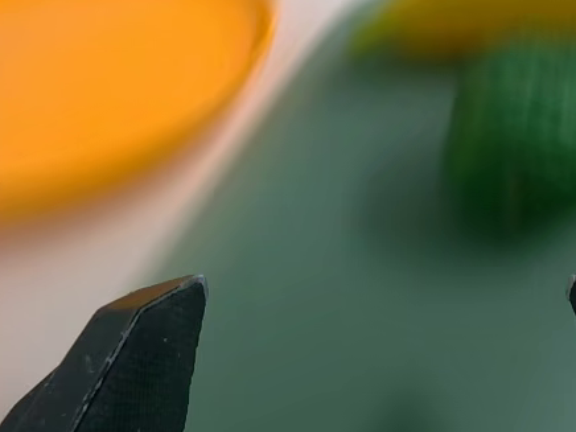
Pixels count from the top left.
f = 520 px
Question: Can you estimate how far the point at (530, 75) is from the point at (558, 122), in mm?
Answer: About 17 millimetres apart.

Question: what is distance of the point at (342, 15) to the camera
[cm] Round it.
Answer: 26 centimetres.

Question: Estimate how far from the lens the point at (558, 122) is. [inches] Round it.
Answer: Roughly 5 inches.

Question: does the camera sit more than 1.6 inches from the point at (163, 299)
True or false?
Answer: True.

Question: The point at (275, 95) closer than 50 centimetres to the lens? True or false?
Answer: True.

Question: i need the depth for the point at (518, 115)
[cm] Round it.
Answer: It's 14 centimetres away.

